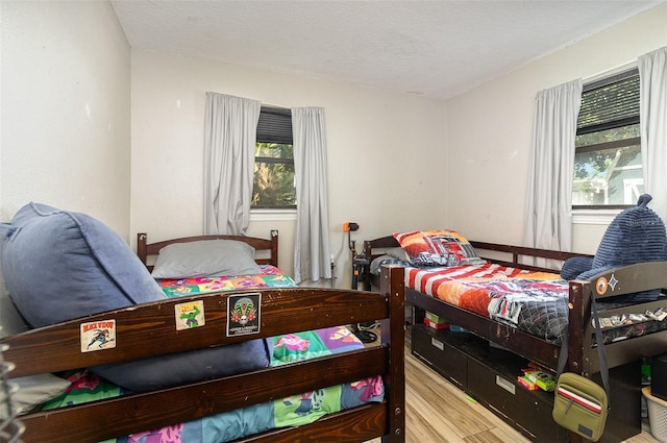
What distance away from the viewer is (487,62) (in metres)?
2.76

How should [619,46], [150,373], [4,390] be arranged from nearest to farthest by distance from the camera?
[4,390], [150,373], [619,46]

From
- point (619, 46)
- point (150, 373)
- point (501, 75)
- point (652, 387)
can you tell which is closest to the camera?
point (150, 373)

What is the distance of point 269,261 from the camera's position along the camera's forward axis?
9.55 ft

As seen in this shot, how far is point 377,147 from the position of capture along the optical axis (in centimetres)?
339

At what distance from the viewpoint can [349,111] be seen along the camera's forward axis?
10.7 feet

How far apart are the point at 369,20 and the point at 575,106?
1.76 meters

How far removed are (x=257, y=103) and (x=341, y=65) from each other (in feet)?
2.84

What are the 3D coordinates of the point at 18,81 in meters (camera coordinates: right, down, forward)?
(-1.06, -0.47, 1.01)

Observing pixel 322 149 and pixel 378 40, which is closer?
pixel 378 40

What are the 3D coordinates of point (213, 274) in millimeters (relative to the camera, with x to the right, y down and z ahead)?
(-914, 404, 2287)

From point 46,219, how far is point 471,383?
2.15 metres

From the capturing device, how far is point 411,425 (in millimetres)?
1600

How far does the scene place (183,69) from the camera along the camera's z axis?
2.68m

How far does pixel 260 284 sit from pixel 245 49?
1980 millimetres

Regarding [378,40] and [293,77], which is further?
[293,77]

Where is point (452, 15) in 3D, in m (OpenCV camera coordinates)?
(0.83, -1.44, 2.10)

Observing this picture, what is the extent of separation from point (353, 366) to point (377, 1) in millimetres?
2155

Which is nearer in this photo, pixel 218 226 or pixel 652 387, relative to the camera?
pixel 652 387

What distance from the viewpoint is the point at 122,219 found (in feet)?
7.44

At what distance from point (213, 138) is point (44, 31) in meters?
1.54

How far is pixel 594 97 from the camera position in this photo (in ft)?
7.85

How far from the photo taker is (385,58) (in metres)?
2.71
